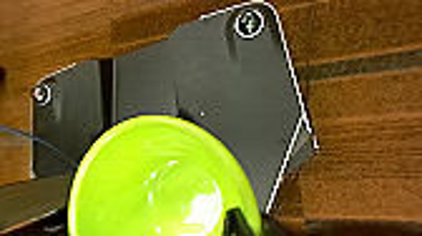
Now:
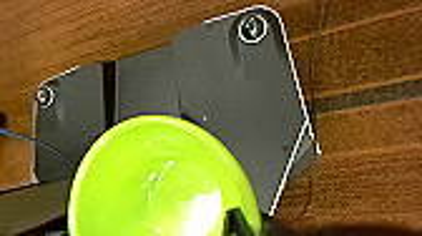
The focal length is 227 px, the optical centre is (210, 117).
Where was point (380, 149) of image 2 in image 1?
[369, 117]
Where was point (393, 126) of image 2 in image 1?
[383, 95]
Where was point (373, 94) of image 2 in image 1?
[367, 63]
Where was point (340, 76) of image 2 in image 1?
[337, 44]
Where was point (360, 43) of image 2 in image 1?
[360, 13]
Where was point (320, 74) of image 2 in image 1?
[317, 41]
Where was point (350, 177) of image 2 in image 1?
[337, 143]
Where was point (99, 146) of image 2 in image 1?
on the gripper
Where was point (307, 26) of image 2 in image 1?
out of view
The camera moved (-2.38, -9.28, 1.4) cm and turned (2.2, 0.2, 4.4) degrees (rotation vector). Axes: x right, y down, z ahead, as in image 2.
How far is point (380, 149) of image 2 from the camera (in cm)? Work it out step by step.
Same point in image 1: (369, 117)
Lens distortion: small
Corrected for the turn = (369, 117) rotated by (-2.2, -0.2, -4.4) degrees = (368, 114)
Disparity in y = 114 - 149 = -35 px
Pixels from centre = 114 - 117 = -3 px
Depth = (focal length * move down - pixels from centre * move ahead) / disparity = (227 * (-9.28) - (-3) * 1.4) / (-35) = (-2106.56 - (-4.2)) / (-35) = -2102.36 / (-35) = 60.1 cm
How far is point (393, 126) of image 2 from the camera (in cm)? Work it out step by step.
Same point in image 1: (383, 95)
Lens distortion: small
Corrected for the turn = (383, 95) rotated by (-2.2, -0.2, -4.4) degrees = (379, 91)
Disparity in y = 91 - 126 = -35 px
Pixels from centre = 91 - 117 = -26 px
Depth = (focal length * move down - pixels from centre * move ahead) / disparity = (227 * (-9.28) - (-26) * 1.4) / (-35) = (-2106.56 - (-36.4)) / (-35) = -2070.16 / (-35) = 59.1 cm
